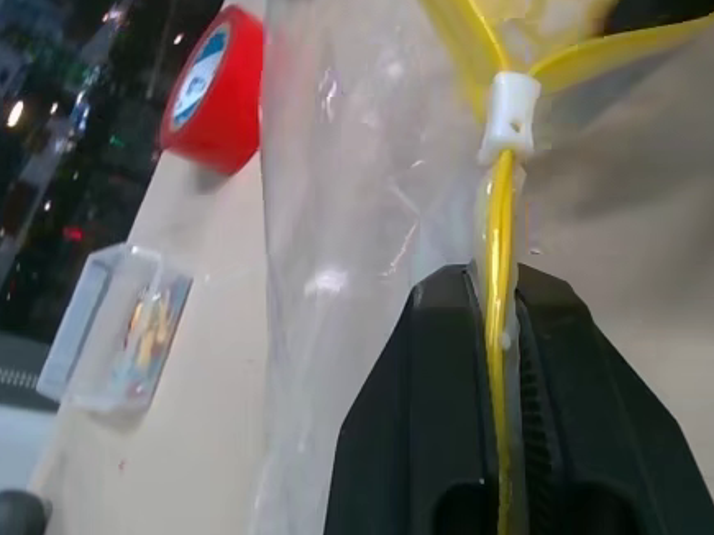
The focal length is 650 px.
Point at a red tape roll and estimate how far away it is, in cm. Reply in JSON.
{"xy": [210, 125], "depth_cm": 40.1}
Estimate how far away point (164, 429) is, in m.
0.355
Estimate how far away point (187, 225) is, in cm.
45.9
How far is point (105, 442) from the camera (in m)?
0.418
